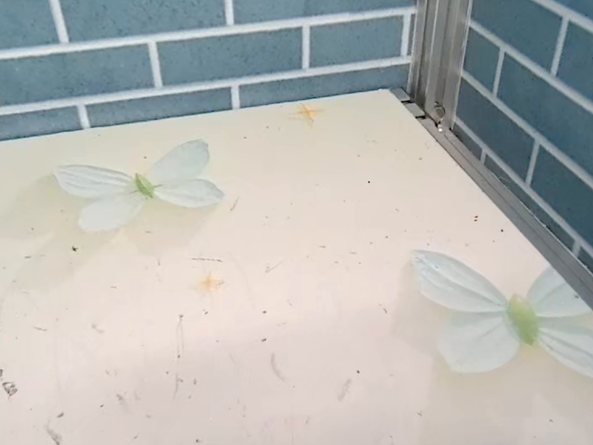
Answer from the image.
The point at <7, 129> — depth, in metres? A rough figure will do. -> Approximately 0.46 m.
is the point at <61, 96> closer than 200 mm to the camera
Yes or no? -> no
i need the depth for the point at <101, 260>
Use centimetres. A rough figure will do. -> It's roughly 32 cm from the lens.
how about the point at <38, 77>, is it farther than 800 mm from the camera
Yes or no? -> no
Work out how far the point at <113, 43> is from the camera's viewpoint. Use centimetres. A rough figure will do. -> Approximately 44 cm.
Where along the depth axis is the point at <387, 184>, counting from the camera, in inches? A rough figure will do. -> That's 15 in.
